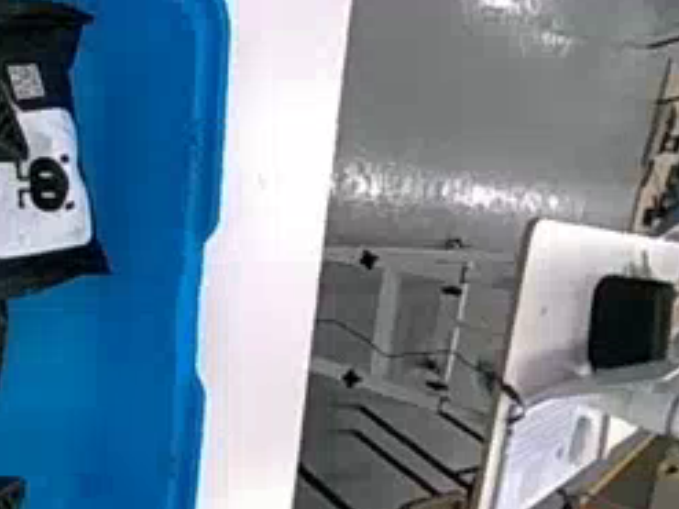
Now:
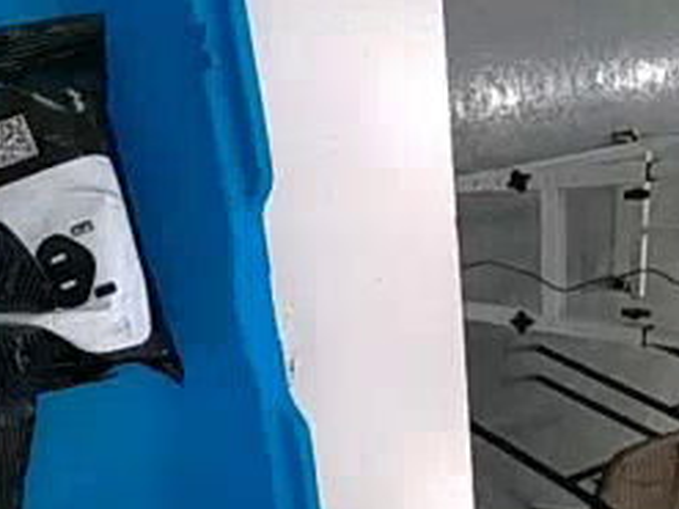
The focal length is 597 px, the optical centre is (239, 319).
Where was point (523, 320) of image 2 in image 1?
[352, 377]
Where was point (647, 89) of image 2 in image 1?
[477, 209]
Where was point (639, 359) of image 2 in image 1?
[435, 428]
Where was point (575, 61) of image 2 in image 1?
[430, 173]
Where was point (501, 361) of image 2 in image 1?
[330, 415]
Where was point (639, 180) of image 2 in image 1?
[456, 280]
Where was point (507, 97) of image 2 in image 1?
[371, 188]
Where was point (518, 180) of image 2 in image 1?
[367, 259]
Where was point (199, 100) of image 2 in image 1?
[182, 165]
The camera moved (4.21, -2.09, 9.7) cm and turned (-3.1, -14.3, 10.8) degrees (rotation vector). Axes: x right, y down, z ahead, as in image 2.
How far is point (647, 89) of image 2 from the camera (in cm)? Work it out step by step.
Same point in image 1: (477, 209)
Lens distortion: small
Without the rotation = (477, 209) rotated by (3.1, 14.3, -10.8) degrees = (644, 92)
Parallax in x = 644 - 647 = -3 px, too small to triangulate
Depth ≈ 195.2 cm
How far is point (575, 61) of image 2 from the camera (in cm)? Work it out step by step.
Same point in image 1: (430, 173)
Lens distortion: small
Without the rotation = (430, 173) rotated by (3.1, 14.3, -10.8) degrees = (577, 66)
Parallax in y = 66 - 61 = 5 px, too small to triangulate
Depth ≈ 171.7 cm
